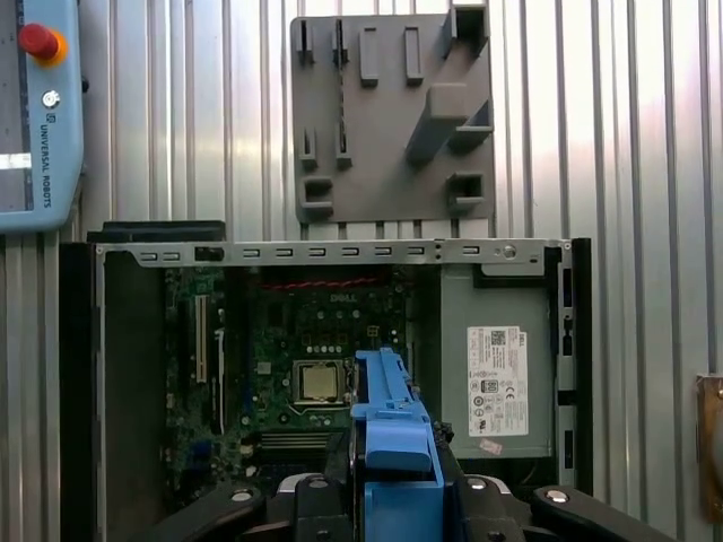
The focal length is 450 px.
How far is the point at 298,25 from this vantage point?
1.452 feet

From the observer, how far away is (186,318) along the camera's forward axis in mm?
447

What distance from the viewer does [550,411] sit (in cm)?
31.5

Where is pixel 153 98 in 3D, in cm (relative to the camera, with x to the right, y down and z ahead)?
(-22.1, -18.8, 46.9)

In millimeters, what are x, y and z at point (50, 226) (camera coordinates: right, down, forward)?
(-302, -48, 428)

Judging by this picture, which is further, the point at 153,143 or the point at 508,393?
the point at 153,143

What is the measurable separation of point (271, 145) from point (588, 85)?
34.6 cm

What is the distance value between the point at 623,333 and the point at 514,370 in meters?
0.235

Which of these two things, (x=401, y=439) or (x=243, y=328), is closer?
(x=401, y=439)

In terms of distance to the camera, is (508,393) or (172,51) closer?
(508,393)

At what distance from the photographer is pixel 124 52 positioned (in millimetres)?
467

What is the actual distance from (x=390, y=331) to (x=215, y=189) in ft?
0.770

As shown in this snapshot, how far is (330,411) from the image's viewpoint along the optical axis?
452 millimetres

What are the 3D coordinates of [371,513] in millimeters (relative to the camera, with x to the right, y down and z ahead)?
(2, 63, 118)

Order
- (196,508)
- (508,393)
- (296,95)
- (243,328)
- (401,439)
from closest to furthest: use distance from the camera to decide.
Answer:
(196,508) < (401,439) < (508,393) < (243,328) < (296,95)

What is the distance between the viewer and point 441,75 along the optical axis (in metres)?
0.465

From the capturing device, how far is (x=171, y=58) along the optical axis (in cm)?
46.8

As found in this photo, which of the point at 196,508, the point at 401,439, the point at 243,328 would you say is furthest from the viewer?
the point at 243,328

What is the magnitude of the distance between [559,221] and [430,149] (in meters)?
0.163

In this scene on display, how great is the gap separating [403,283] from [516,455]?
7.78 inches

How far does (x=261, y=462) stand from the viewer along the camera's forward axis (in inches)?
17.28

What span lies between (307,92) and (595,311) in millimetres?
383

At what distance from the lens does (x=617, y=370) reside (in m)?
0.475
